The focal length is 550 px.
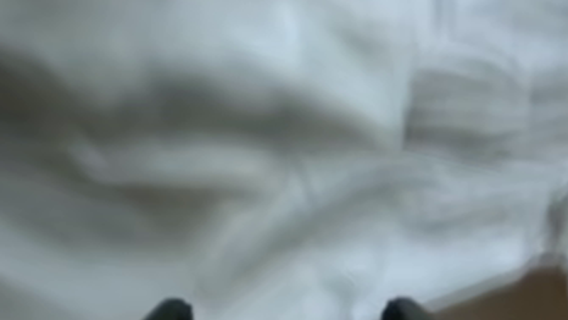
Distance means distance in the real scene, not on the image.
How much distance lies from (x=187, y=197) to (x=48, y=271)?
5.7 centimetres

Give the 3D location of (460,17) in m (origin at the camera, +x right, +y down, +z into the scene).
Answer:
(0.081, -0.066, 0.250)

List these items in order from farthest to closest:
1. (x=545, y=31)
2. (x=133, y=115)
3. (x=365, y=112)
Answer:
(x=545, y=31) > (x=365, y=112) > (x=133, y=115)

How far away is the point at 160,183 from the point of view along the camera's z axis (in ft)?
0.694

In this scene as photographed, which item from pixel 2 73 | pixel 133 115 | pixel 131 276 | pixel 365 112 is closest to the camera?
pixel 2 73

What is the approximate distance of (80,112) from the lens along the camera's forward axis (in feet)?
0.623

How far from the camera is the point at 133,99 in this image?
196 mm

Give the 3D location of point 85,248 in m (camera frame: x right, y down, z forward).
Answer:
(-0.074, 0.033, 0.207)

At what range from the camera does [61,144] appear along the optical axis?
191mm

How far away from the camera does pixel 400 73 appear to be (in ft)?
0.804

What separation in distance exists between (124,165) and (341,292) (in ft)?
0.411

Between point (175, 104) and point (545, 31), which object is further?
point (545, 31)

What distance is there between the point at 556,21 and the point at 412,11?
0.095m

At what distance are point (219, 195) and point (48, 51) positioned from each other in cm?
8.5

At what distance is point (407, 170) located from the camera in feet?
0.865

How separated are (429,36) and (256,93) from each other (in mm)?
87

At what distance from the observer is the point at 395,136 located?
0.255 meters

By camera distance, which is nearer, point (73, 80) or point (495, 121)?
point (73, 80)

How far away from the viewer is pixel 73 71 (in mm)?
184

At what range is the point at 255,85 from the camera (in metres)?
0.215

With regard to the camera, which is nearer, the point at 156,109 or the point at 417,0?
the point at 156,109

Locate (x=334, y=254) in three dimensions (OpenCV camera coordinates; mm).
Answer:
(24, 44, 260)

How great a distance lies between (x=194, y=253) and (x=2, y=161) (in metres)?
0.081
